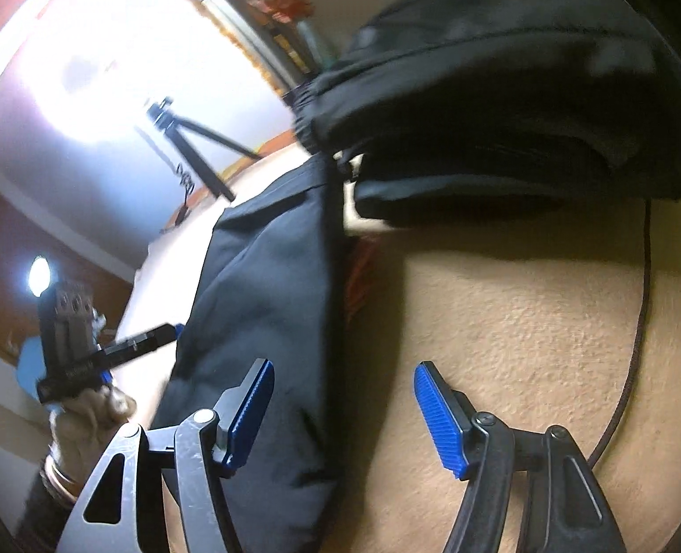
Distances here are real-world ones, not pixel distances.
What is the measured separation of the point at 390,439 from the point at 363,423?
0.017 metres

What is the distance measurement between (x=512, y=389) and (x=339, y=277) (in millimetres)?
100

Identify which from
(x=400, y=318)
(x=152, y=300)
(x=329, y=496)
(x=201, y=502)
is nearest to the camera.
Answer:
(x=201, y=502)

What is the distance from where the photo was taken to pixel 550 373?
87 mm

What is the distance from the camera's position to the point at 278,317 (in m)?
0.147

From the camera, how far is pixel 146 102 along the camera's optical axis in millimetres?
268

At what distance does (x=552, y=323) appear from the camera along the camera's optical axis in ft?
0.316

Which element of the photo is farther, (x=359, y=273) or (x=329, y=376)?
(x=359, y=273)

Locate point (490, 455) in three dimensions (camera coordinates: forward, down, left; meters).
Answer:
(0.052, 0.046, -0.040)

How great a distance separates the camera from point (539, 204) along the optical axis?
0.390ft

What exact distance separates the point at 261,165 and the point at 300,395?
0.363 metres

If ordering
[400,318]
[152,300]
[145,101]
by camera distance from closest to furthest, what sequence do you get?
1. [400,318]
2. [145,101]
3. [152,300]

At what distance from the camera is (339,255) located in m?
0.148

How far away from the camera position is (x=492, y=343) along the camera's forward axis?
10.9 centimetres

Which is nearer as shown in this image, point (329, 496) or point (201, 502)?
point (201, 502)

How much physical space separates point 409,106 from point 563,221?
0.105 m

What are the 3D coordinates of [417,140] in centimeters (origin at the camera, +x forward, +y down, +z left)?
(12.2, -6.9, -3.8)

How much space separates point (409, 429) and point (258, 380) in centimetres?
7.2

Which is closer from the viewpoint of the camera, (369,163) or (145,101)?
(369,163)

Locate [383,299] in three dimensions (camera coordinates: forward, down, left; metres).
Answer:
(0.155, 0.013, -0.025)

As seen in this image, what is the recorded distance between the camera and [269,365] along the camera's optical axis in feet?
0.354

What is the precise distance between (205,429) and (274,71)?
0.367 metres

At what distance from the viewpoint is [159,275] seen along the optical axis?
464mm
